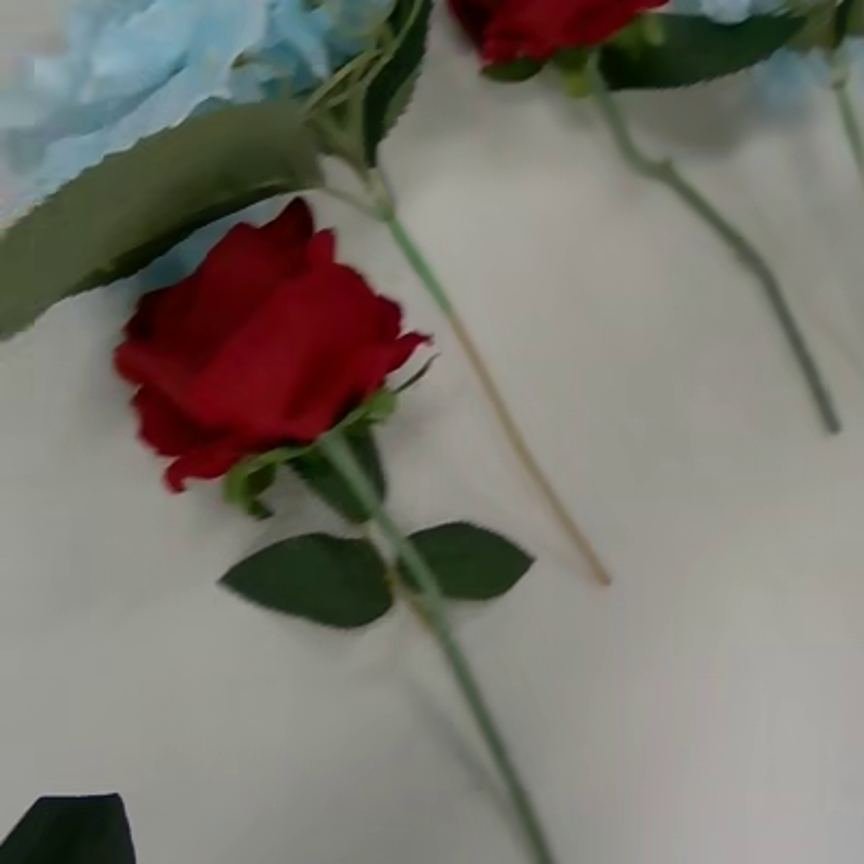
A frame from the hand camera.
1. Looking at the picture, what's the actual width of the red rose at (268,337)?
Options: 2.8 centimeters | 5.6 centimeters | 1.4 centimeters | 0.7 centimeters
5.6 centimeters
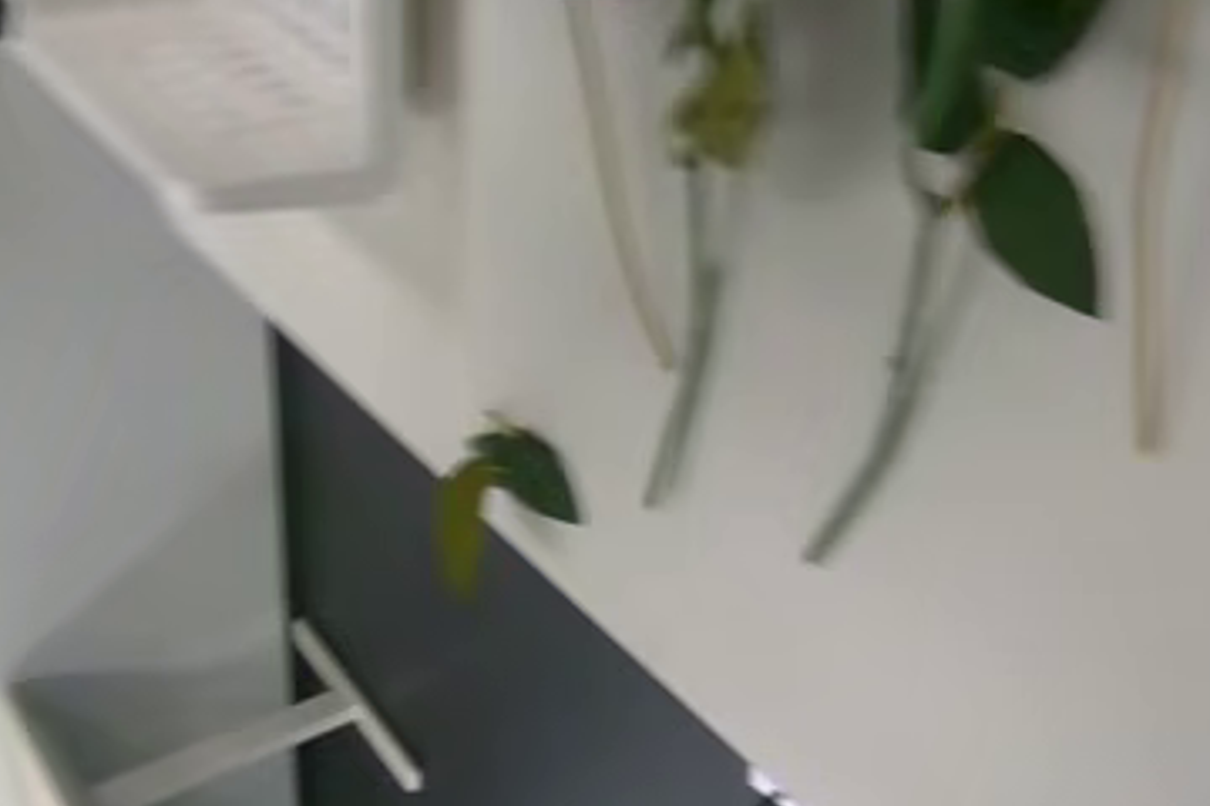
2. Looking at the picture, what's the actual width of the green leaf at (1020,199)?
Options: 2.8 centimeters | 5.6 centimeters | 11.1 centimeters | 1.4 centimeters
2.8 centimeters
